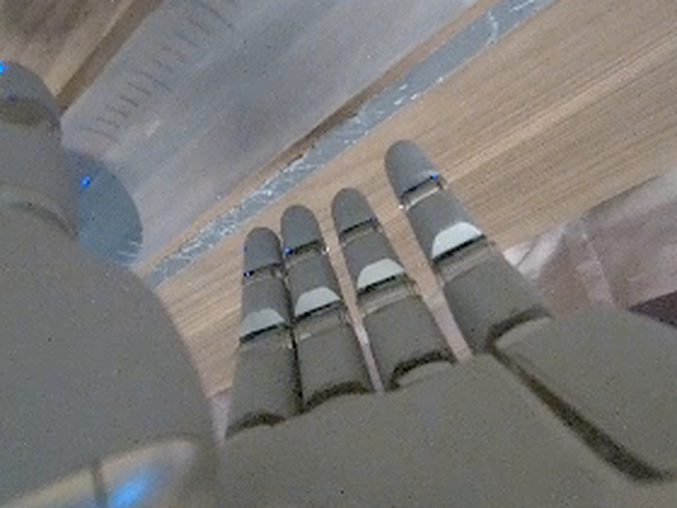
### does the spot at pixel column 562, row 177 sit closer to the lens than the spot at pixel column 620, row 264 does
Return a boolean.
True

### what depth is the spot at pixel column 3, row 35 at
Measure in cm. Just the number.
14.3

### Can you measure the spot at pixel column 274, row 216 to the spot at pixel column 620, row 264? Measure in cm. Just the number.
27.2

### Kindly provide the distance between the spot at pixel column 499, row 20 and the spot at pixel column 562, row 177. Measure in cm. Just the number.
17.6

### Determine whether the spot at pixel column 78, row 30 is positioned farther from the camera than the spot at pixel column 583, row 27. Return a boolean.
False

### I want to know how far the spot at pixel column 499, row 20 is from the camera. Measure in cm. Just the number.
20.8

